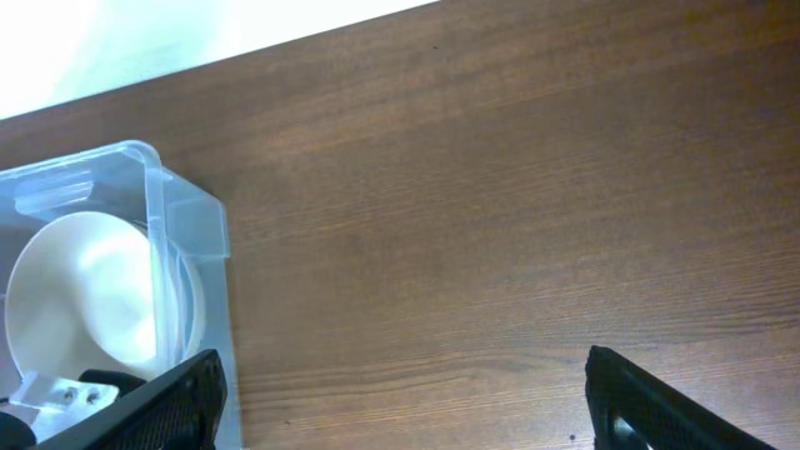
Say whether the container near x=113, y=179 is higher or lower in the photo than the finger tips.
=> higher
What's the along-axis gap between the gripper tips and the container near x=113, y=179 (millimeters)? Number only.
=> 296
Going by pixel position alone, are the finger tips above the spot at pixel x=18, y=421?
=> yes
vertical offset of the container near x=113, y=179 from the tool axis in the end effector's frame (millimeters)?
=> 51 down
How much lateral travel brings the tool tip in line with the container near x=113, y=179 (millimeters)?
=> 274 to the left
